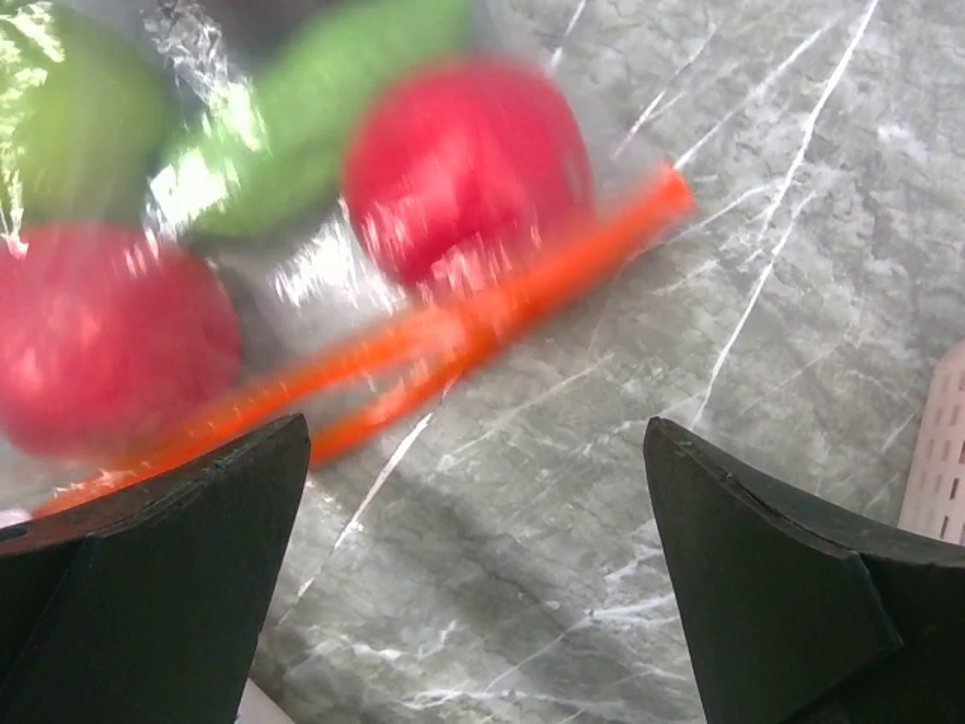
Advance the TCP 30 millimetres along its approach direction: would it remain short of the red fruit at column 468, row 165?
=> Yes.
